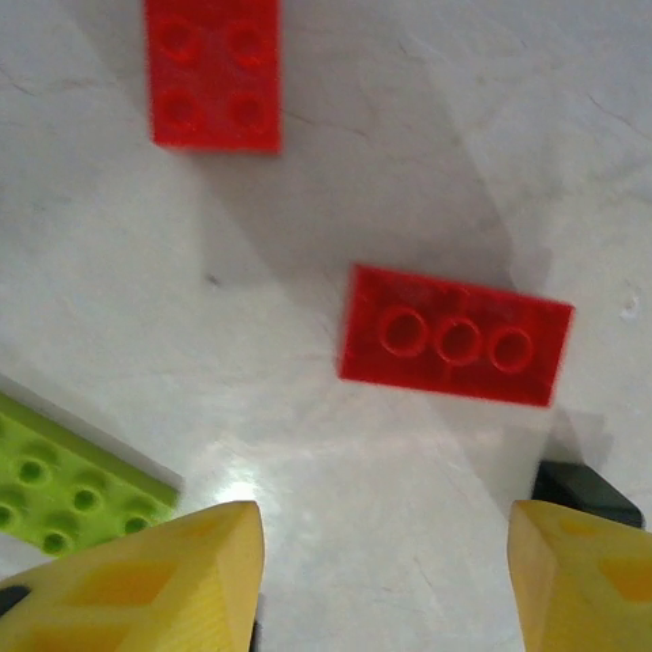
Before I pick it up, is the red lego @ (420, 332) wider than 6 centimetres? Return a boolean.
false

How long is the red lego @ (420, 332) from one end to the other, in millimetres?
63 millimetres.

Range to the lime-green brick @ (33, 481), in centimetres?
I'd estimate 14.8 centimetres.

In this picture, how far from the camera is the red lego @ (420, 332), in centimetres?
Estimated at 14.9 centimetres.

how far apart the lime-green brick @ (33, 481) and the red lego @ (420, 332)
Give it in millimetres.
roughly 116 millimetres

